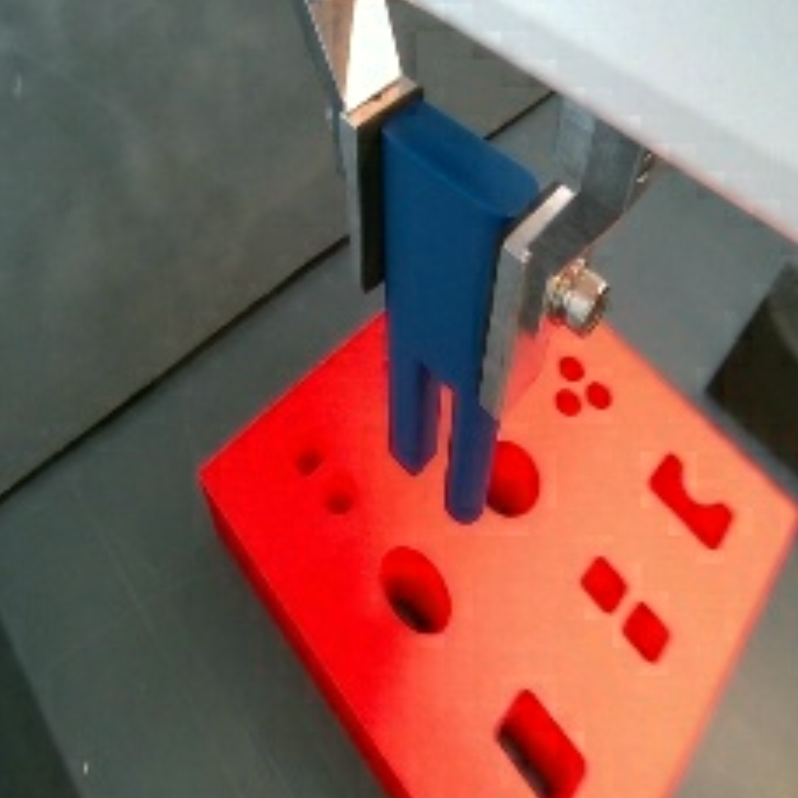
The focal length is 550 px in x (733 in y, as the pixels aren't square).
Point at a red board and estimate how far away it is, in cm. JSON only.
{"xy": [533, 684], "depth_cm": 24.3}
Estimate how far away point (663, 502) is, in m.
0.290
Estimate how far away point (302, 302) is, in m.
0.397
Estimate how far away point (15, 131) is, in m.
0.296
